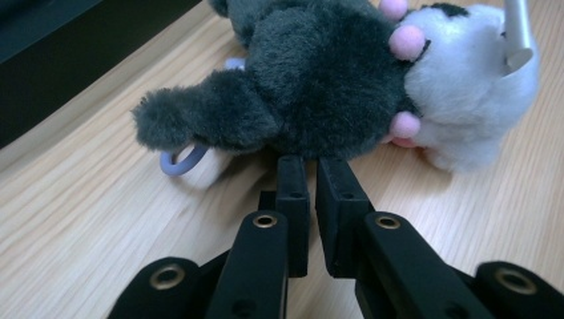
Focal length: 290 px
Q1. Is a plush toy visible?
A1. Yep.

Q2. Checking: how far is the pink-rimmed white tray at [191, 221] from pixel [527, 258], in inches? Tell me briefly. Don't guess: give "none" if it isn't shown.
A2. none

